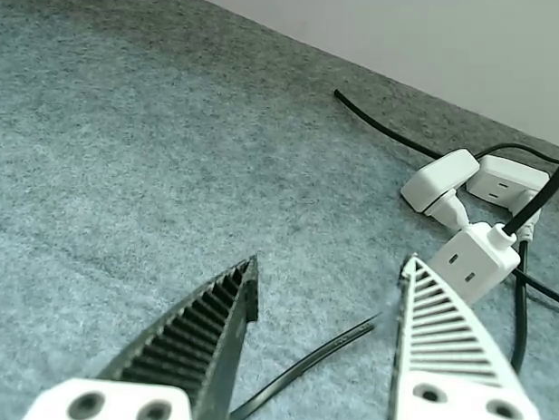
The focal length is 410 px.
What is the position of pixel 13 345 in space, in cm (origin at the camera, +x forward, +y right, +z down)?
(17.2, -11.1, 5.6)

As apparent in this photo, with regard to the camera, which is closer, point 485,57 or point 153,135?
point 153,135

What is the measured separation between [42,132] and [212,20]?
208 millimetres

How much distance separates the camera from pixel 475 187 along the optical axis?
0.303 metres

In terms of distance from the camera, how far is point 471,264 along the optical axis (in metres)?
0.210

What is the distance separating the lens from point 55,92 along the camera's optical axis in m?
0.276

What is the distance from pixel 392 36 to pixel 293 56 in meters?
0.091

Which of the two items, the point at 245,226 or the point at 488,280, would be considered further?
the point at 245,226

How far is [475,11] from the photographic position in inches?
13.28

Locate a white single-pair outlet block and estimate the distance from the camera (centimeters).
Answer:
(472, 263), 20.9 centimeters

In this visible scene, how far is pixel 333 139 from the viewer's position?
31.6 cm

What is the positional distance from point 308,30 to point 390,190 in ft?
0.638

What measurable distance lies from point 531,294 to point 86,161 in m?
0.287

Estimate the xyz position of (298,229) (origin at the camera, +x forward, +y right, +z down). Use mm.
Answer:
(249, 12, 12)

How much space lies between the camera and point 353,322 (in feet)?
0.711

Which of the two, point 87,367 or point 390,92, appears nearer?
point 87,367

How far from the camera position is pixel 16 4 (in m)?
0.331

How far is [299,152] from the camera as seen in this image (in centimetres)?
29.6
